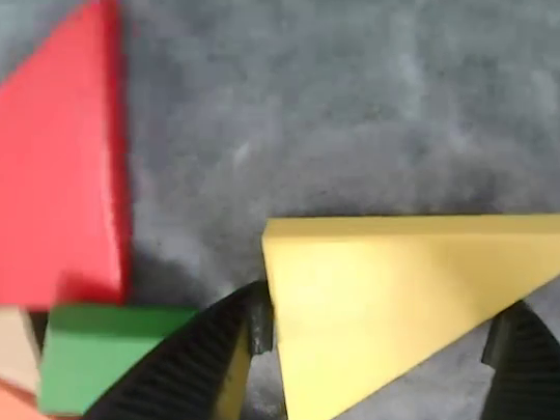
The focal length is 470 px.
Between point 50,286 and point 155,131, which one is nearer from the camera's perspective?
point 155,131

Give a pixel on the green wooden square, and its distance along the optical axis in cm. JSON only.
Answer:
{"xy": [101, 355], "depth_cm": 11.9}

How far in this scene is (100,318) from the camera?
11.9 centimetres

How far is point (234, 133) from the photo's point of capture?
0.309ft

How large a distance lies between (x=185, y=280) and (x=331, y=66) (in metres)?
0.062

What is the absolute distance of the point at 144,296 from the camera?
0.119m

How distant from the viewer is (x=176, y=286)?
4.60 inches

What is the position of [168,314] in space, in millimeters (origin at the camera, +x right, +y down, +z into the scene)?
(-28, 27, 120)

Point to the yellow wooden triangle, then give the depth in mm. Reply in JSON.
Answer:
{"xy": [402, 314], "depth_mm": 108}

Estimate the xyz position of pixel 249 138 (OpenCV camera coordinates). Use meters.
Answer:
(-0.006, -0.014, 0.095)

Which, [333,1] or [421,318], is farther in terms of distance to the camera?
[421,318]

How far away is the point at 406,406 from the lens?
13.7cm

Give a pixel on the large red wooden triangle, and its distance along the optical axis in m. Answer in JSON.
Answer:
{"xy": [38, 178], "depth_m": 0.102}

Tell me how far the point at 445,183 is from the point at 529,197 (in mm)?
19

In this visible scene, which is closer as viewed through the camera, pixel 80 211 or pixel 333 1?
pixel 333 1

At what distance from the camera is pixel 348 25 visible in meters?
0.082

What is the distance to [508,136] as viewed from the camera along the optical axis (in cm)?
9.1

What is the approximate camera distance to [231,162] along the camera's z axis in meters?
0.098

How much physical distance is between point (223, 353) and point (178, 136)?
0.146ft

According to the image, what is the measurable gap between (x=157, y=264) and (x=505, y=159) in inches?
3.21
